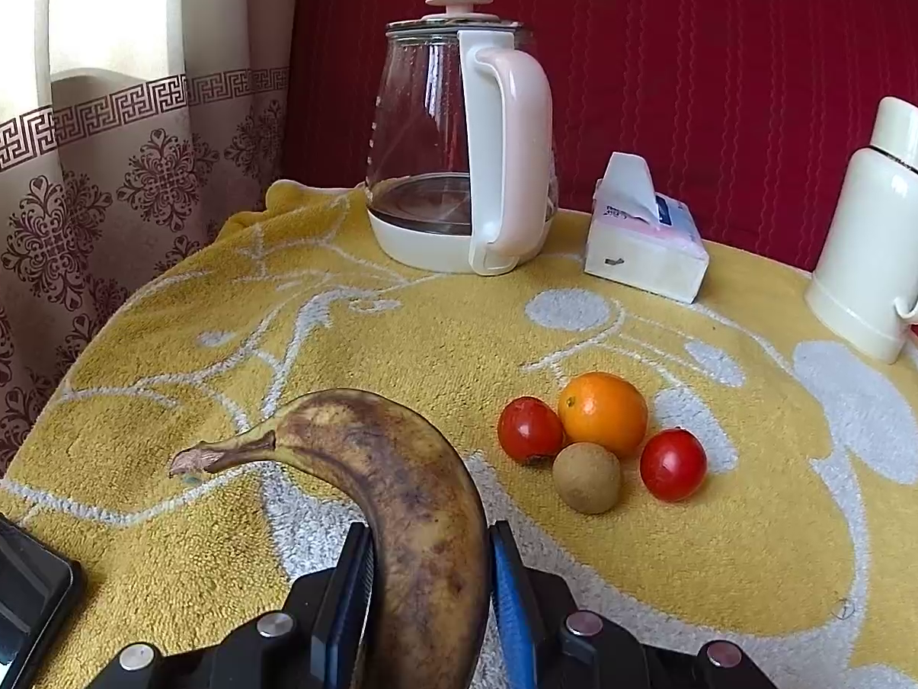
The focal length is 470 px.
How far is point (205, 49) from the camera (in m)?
0.48
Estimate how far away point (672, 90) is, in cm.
60.8
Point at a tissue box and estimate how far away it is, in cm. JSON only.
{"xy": [643, 241], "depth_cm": 29.5}
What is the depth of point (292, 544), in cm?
16.2
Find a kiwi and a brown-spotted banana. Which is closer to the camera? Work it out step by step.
Kiwi: at (587, 478), depth ≈ 16.4 cm
Brown-spotted banana: at (372, 447), depth ≈ 12.4 cm
Depths: 12.4 < 16.4
Answer: brown-spotted banana
